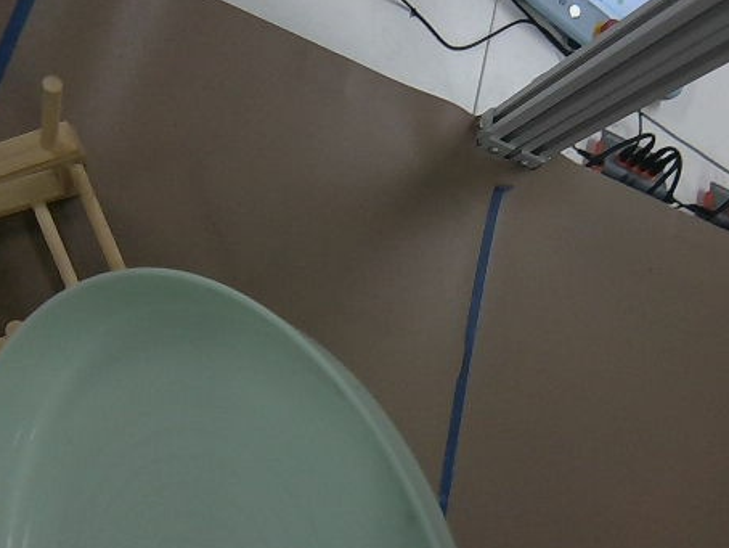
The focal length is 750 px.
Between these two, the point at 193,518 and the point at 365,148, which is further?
the point at 365,148

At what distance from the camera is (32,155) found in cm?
48.6

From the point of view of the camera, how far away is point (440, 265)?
0.67 metres

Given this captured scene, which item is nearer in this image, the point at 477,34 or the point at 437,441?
the point at 437,441

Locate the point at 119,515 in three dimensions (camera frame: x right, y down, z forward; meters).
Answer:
(-0.074, 0.073, 0.232)

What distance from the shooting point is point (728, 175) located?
1.02 metres

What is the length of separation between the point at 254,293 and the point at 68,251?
0.445ft

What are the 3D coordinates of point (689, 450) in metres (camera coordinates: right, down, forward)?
(0.345, 0.188, 0.768)

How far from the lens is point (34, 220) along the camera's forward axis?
53.5cm

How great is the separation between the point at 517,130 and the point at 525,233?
11.7cm

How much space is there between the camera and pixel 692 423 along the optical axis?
30.59 inches

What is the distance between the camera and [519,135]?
64.7cm

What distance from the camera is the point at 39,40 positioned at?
55.6 centimetres

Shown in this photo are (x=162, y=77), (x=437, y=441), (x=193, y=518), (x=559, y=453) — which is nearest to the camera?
(x=193, y=518)

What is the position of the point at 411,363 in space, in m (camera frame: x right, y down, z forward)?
(0.041, 0.078, 0.641)

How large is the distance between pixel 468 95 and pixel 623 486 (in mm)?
453

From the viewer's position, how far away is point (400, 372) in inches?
25.03

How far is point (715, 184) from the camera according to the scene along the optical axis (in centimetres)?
99.6

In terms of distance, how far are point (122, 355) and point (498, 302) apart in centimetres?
50.0

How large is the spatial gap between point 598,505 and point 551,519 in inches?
2.30

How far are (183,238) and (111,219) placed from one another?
0.172ft

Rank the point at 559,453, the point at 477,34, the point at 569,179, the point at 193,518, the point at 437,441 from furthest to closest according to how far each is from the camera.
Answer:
the point at 477,34, the point at 569,179, the point at 559,453, the point at 437,441, the point at 193,518

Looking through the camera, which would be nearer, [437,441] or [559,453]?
[437,441]
